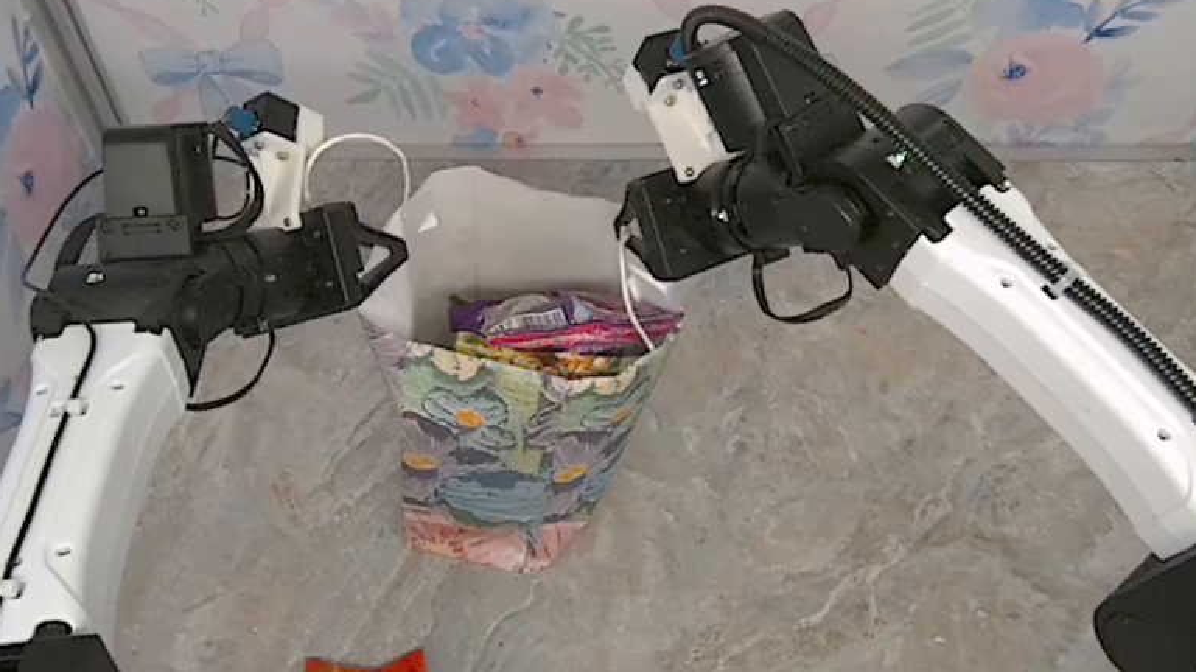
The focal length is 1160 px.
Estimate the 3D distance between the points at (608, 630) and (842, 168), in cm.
49.3
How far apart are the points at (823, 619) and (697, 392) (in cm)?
23.0
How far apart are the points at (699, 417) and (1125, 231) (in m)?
0.493
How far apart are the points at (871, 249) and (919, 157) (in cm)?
5.3
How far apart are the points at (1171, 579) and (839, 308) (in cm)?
23.3
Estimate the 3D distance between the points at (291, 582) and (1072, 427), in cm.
63.8
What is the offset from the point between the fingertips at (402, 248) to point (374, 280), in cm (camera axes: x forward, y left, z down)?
-4.2, 1.1, 2.3
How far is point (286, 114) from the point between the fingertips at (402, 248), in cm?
12.7
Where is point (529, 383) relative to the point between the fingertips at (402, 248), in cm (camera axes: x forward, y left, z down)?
-6.9, -9.6, 9.0
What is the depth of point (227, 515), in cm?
97.0
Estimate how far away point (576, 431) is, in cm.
79.4
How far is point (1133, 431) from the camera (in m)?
0.508
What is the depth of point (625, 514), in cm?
97.1
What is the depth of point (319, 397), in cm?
104.3
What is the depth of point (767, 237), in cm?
65.5
